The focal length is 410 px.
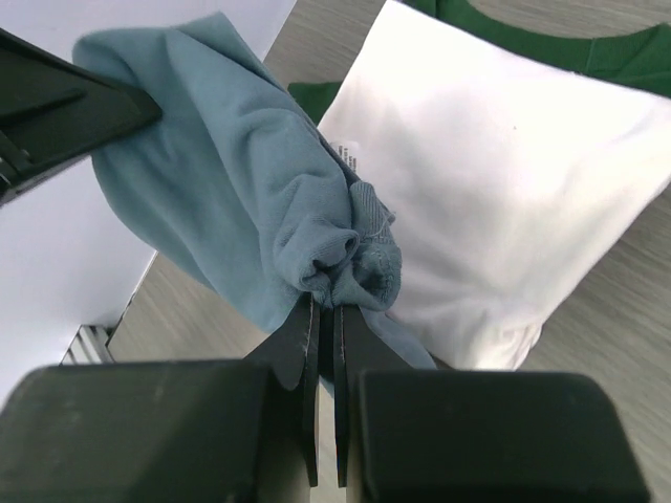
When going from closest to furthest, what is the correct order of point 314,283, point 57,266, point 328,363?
point 328,363 → point 314,283 → point 57,266

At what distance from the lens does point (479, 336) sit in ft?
0.934

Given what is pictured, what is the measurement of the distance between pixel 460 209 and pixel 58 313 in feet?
1.728

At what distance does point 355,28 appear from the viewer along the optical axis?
1.230 feet

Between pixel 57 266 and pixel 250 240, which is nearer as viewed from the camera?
pixel 250 240

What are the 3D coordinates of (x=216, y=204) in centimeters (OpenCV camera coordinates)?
(-5.7, -2.2, 19.5)

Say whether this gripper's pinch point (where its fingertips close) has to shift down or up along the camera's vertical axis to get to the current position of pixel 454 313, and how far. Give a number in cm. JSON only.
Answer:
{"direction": "down", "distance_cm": 2.8}

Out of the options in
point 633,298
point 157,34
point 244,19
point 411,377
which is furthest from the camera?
point 244,19

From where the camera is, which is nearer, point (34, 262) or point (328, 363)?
point (328, 363)

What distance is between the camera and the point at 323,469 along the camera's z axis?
1.105 feet

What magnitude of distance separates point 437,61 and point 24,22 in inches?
13.29

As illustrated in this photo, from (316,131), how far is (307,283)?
75 millimetres

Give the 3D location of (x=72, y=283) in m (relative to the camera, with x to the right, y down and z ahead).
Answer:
(-0.337, 0.041, 0.519)

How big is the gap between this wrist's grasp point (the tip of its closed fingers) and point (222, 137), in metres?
0.083

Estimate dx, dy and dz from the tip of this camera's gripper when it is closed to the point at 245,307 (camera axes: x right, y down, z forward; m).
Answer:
(-0.039, 0.008, 0.041)

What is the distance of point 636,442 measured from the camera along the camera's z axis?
0.234m

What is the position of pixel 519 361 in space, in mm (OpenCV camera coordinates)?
(120, 73, 269)

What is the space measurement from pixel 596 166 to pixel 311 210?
21.4 centimetres

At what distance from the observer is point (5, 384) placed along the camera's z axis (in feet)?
1.811

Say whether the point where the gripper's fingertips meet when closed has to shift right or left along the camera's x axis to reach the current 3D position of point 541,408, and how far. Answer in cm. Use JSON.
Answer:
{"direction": "right", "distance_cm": 1.9}

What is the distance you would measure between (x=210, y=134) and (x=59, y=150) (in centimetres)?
6.1

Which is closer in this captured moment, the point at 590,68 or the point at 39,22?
the point at 590,68

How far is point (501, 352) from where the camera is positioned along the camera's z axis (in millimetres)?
271

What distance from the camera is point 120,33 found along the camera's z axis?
195 millimetres

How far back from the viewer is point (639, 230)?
0.245 meters

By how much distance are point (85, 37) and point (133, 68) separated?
25mm

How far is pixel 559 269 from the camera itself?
265mm
